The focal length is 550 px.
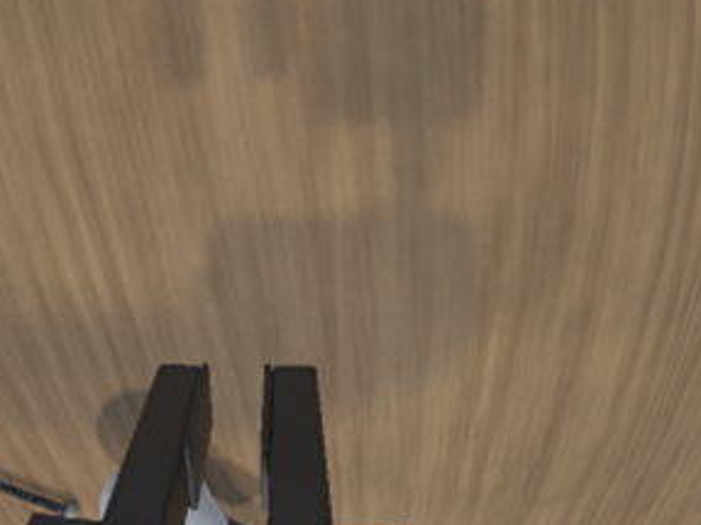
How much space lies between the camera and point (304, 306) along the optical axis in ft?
0.676

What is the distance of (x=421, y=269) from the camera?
0.677 ft

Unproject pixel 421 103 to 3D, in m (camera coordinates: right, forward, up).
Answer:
(0.024, 0.174, 0.051)

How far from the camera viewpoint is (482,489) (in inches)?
11.39

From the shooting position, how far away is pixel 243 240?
18.8 cm

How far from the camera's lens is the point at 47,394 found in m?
0.210

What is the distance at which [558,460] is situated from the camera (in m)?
0.289

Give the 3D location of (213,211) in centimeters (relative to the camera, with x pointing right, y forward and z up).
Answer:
(-4.6, 18.1, 1.7)

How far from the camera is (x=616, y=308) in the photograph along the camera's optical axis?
23.6 centimetres

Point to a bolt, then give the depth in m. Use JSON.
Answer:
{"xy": [37, 499], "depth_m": 0.237}

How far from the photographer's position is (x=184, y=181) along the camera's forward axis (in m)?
0.174

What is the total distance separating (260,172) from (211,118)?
0.079ft
